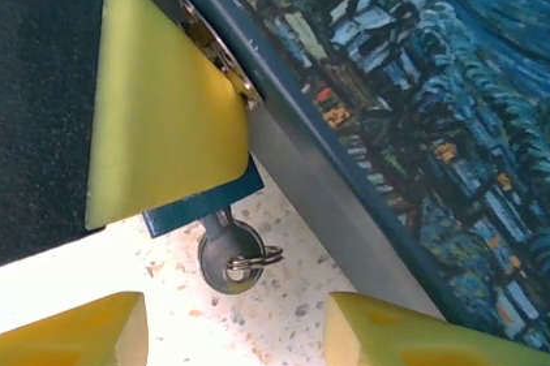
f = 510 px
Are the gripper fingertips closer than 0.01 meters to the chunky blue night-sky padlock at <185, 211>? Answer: nope
